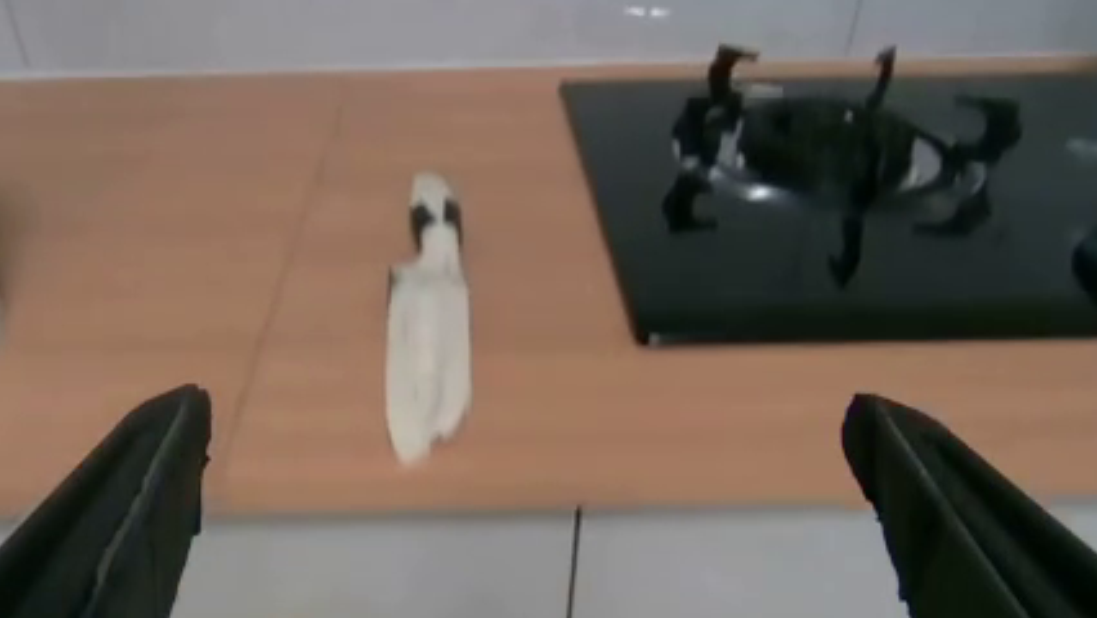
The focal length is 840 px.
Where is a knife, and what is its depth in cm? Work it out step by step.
Pixel: (428, 359)
Endpoints: (387, 319), (469, 319)
Apparent span = 469 - 387 = 82 px
Actual span: about 4.1 cm
Depth = focal length * actual span / apparent span = 840 * 4.1 / 82 = 42.0 cm
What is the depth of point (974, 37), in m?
0.808
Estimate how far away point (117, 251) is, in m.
0.494
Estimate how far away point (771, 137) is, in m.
0.577
